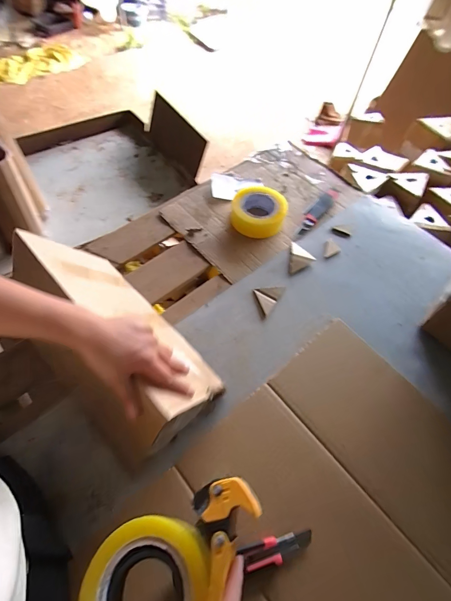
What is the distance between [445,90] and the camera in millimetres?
1435

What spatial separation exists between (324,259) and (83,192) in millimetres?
963

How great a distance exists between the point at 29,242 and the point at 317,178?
0.67 m

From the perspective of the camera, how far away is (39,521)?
1.046 ft

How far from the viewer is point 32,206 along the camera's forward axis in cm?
96.5

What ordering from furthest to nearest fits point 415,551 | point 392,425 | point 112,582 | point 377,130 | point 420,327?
point 377,130
point 420,327
point 392,425
point 415,551
point 112,582

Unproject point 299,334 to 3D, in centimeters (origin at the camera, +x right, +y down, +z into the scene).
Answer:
(14.0, 6.5, 58.9)

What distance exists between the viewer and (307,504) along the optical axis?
45.8 centimetres

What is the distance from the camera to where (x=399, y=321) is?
61.5 cm

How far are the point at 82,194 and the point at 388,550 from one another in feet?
4.30

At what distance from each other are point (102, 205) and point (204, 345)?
85.5 centimetres

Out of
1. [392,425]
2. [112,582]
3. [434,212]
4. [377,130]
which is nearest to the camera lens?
[112,582]

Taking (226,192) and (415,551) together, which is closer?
(415,551)

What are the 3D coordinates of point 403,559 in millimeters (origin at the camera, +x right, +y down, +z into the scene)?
(246, 357, 431)

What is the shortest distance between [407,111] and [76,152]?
5.184ft

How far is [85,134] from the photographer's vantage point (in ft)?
4.39

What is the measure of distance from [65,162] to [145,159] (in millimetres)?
317

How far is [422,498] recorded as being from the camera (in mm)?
484

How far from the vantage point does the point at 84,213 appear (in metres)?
1.15

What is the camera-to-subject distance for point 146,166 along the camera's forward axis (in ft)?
4.26

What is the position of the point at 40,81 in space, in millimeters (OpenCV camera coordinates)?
(-1239, -1468, 2083)

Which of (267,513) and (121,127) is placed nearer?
(267,513)

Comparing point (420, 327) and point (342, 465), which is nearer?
point (342, 465)
